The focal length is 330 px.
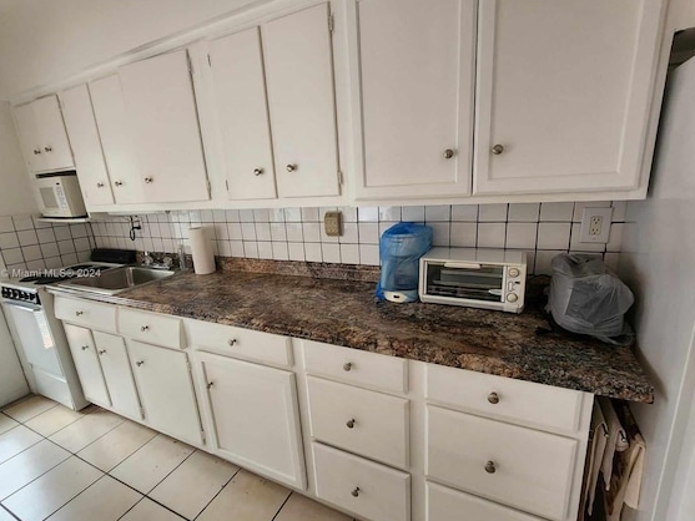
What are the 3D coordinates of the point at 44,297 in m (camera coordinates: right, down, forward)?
(-1.93, 0.24, 2.06)

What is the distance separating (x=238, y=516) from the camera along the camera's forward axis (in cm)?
147

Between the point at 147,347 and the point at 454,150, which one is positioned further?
the point at 147,347

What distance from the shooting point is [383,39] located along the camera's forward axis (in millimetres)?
1152

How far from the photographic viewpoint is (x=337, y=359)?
1.20 m

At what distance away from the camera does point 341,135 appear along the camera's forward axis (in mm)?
1315

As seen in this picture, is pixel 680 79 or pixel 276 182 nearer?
pixel 680 79

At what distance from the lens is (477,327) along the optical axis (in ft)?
3.79

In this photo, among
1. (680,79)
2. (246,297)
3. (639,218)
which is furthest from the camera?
(246,297)

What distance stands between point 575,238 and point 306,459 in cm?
144

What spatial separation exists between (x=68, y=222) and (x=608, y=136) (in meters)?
3.03

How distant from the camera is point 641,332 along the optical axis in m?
0.98

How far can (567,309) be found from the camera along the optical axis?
103cm

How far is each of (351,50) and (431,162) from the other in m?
0.48

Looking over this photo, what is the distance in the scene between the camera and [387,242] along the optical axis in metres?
1.42

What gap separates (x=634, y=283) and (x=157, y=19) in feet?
7.05

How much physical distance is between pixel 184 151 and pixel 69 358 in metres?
1.71

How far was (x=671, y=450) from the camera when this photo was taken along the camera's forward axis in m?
0.76

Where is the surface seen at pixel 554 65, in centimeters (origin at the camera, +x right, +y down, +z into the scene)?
(59, -55, 98)

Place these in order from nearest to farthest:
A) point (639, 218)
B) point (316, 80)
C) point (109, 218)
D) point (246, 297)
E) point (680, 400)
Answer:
1. point (680, 400)
2. point (639, 218)
3. point (316, 80)
4. point (246, 297)
5. point (109, 218)

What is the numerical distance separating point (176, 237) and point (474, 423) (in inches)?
84.5

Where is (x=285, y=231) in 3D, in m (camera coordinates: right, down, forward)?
(-0.36, -0.16, 1.90)

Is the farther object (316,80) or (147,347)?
(147,347)
